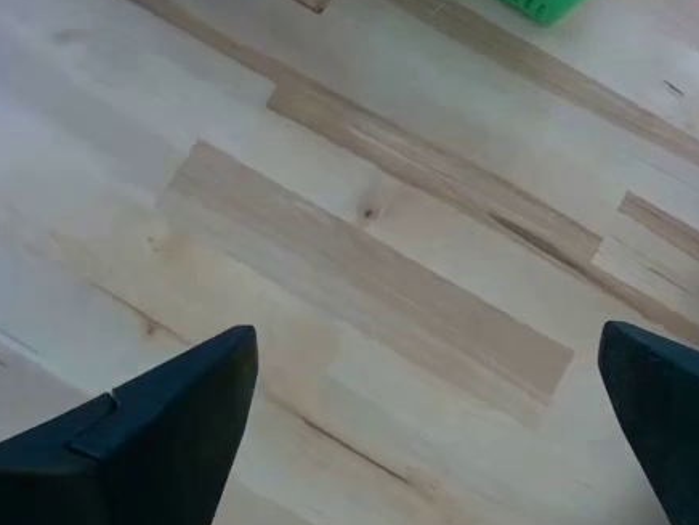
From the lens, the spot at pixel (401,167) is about 27 centimeters away.
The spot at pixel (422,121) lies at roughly 27 centimeters from the camera.
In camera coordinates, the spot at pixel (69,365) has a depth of 26 centimeters.
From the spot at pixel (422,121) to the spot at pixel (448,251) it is 7 centimeters.
